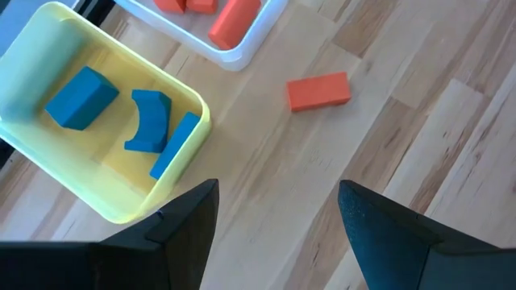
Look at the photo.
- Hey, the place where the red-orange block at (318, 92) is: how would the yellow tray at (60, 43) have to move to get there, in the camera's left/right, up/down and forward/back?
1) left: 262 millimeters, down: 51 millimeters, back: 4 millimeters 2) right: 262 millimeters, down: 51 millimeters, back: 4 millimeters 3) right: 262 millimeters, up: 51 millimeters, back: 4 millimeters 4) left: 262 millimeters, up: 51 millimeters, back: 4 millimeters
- 2
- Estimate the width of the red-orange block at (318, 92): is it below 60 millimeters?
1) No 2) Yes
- 2
